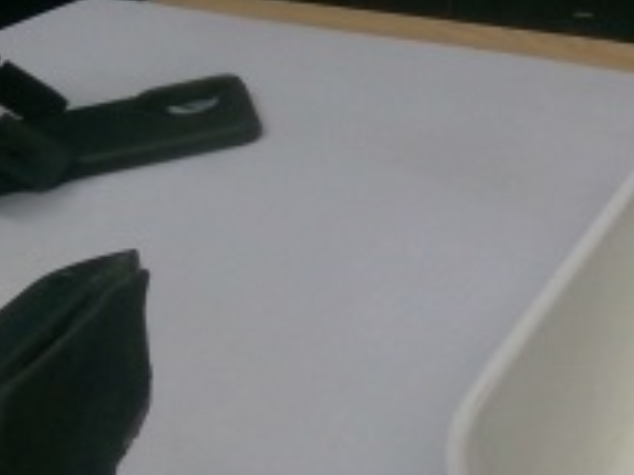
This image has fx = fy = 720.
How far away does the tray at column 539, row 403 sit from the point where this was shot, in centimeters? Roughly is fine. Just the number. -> 12
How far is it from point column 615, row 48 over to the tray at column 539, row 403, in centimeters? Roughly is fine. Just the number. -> 44
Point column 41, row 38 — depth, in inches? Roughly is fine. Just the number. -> 24
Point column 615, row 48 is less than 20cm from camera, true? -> no
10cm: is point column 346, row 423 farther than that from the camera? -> yes
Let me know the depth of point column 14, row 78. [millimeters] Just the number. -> 426
